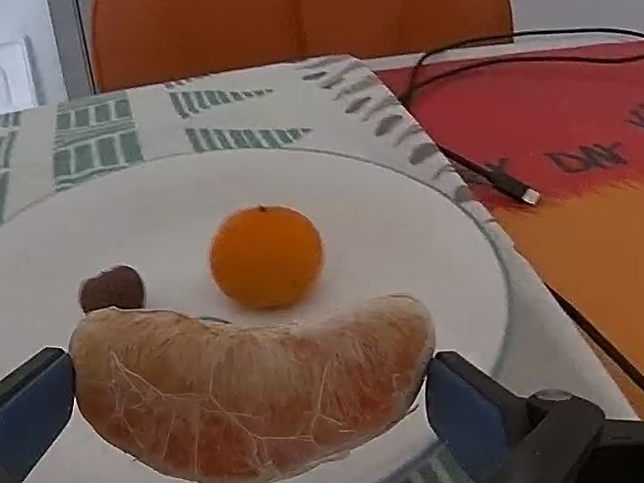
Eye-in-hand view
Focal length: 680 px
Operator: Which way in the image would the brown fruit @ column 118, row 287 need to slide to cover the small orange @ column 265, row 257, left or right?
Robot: right
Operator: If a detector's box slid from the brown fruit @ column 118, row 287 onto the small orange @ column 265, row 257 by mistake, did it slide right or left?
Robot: right
